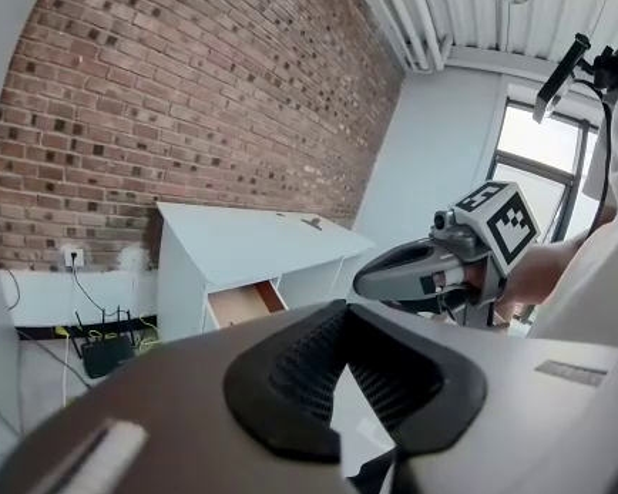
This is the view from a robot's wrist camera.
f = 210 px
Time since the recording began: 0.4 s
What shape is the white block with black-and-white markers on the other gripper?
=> Roughly a cube
Give me the difference in range between the spot at pixel (335, 120) and the desk at (265, 244), the first being farther. No need to be exact.
=> Around 54 cm deeper.
In terms of distance from the camera, does the spot at pixel (356, 155) exceed the spot at pixel (284, 120)?
=> yep
For this photo, is the spot at pixel (174, 117) or the spot at pixel (383, 107) closer to the camera?
=> Closer: the spot at pixel (174, 117)
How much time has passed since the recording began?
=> 0.4 seconds have passed since the recording began.
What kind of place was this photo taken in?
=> It was taken indoors, in a room with a brick wall, a white desk and a large window.
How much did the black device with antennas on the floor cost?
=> The photo can't show what the device cost.
